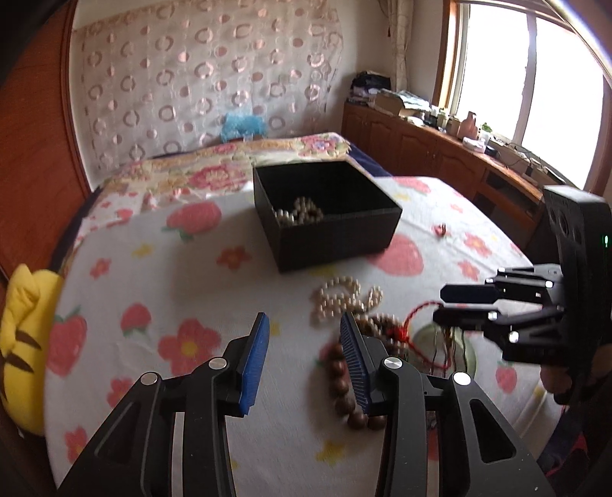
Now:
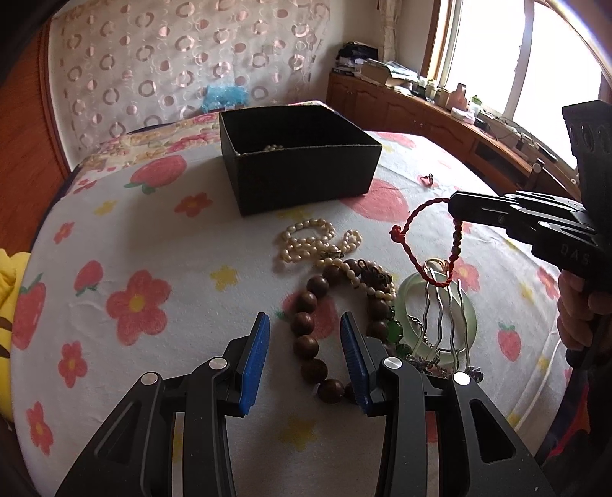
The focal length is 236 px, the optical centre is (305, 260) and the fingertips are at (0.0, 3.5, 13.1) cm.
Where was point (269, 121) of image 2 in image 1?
[299, 176]
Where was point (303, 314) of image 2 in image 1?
[336, 362]
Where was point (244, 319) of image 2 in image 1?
[288, 366]
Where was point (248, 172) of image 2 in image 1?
[290, 238]
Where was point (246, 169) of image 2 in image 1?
[287, 237]
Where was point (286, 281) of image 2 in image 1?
[322, 334]
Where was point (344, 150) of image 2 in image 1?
[370, 218]
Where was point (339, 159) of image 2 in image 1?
[365, 225]
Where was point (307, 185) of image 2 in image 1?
[337, 246]
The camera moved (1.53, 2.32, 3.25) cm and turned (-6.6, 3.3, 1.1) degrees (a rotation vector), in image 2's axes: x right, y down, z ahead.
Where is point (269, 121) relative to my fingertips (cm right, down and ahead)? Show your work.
Match in image 1: (299, 176)
Lens distortion: too large to triangulate
Depth ≈ 23.8 cm
Right of the camera ≈ -4.2 cm
Down from the camera ≈ -16.2 cm
From the fingertips = (right, down, depth) − fingertips = (-4.2, -16.2, 23.8) − (0.0, 3.5, 13.1) = (-4.2, -19.7, 10.7) cm
Between the fingers? no
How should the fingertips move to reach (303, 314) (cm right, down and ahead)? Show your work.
Match in image 1: (336, 362)
Lens distortion: too large to triangulate
Depth ≈ 12.9 cm
Right of the camera = (x − centre x) × depth ÷ focal length = (303 − 305) × 12.9 ÷ 236 = -0.1 cm
Down from the camera = (y − centre y) × depth ÷ focal length = (314 − 260) × 12.9 ÷ 236 = 3.0 cm
From the fingertips = (right, down, depth) − fingertips = (-0.1, 3.0, 12.9) − (0.0, 3.5, 13.1) = (-0.1, -0.5, -0.2) cm
Between the fingers? yes
